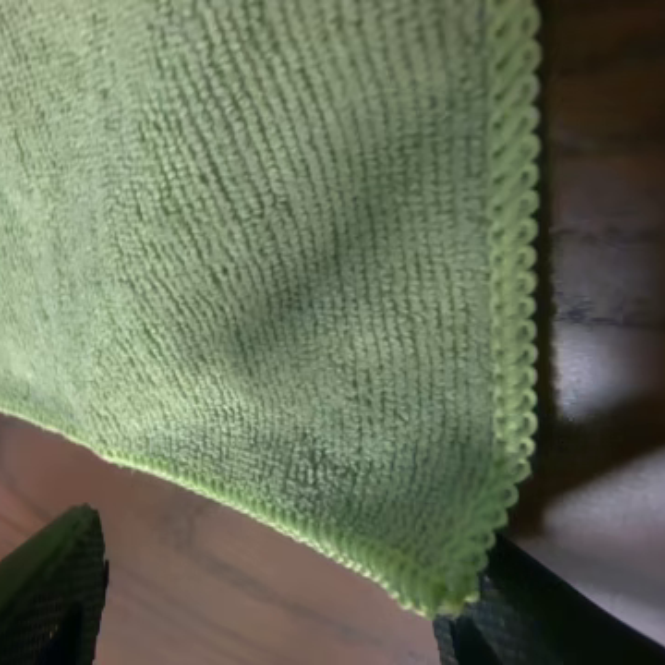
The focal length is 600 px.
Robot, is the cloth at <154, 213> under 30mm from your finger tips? No.
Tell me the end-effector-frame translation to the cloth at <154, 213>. 17mm left; 48mm up; 23mm forward.
